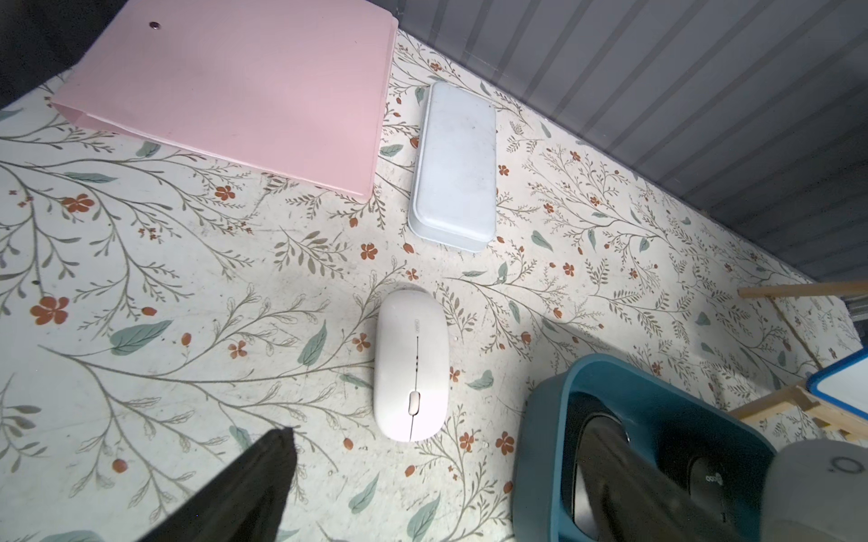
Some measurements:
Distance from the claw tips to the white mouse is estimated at thirteen centimetres.
